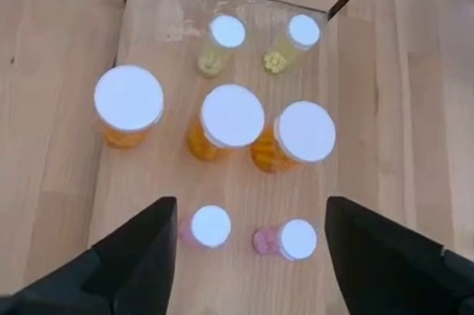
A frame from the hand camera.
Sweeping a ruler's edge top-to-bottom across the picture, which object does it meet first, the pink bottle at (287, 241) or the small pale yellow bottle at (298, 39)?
The small pale yellow bottle
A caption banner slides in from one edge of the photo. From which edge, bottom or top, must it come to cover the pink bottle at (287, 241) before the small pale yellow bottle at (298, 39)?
Bottom
